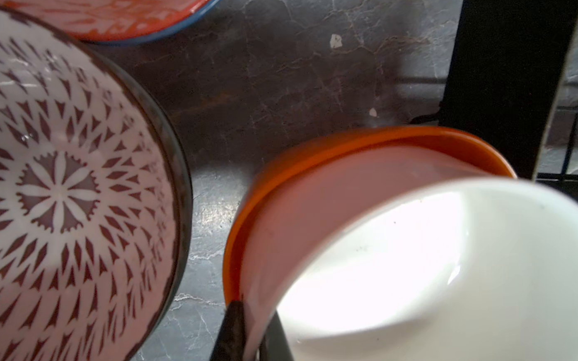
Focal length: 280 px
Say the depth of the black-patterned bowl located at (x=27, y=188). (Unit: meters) Approximately 0.106 m.
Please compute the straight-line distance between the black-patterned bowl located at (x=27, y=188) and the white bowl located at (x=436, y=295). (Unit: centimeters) Approximately 18.1 cm.
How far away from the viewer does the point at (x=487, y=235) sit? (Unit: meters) Approximately 0.118 m.
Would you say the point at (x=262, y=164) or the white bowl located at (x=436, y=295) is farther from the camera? The point at (x=262, y=164).
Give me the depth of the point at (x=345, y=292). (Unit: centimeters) Approximately 13.0 cm.
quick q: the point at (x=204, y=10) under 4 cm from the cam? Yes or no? No.
